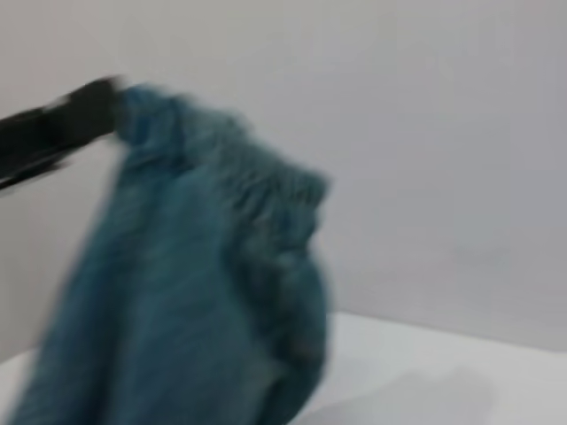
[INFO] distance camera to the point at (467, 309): 41 centimeters.
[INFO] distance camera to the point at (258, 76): 47 centimeters.
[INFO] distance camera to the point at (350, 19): 38 centimeters.
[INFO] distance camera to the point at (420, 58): 36 centimeters.
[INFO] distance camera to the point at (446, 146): 37 centimeters.
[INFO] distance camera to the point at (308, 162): 46 centimeters.
